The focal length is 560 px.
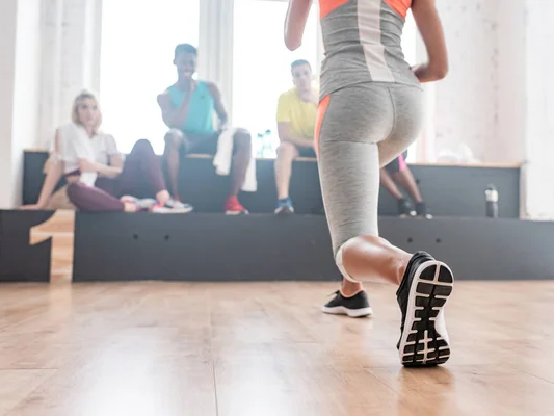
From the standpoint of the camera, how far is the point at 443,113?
4.64 metres

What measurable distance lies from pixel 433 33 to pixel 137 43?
3982 millimetres

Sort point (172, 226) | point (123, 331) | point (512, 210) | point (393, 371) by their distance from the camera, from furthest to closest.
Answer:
point (512, 210) > point (172, 226) > point (123, 331) > point (393, 371)

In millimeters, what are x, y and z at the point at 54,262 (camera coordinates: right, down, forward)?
(-1144, 281, 2910)

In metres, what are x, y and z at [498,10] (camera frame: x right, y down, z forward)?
(1.77, -1.57, 4.44)

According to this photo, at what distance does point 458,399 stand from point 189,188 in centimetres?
289

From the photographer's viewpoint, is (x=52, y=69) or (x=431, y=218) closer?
(x=431, y=218)

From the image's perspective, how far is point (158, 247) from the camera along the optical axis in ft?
9.94

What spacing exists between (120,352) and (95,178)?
2.24 meters

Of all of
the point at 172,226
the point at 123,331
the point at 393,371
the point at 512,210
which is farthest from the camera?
the point at 512,210

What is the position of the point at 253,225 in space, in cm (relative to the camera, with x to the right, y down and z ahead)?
(-13, 9, 310)

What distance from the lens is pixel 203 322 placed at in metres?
1.49

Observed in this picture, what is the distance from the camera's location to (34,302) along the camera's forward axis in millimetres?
1974

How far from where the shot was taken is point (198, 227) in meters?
3.07

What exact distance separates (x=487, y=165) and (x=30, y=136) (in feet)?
9.84

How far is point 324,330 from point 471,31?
156 inches

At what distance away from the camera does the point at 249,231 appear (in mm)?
3097

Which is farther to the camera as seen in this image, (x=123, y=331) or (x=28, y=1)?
(x=28, y=1)

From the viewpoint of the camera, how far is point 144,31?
4.77m

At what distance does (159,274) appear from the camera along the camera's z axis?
302cm

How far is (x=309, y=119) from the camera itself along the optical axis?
11.6ft

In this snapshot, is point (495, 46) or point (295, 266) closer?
point (295, 266)

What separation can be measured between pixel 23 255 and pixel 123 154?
0.81m
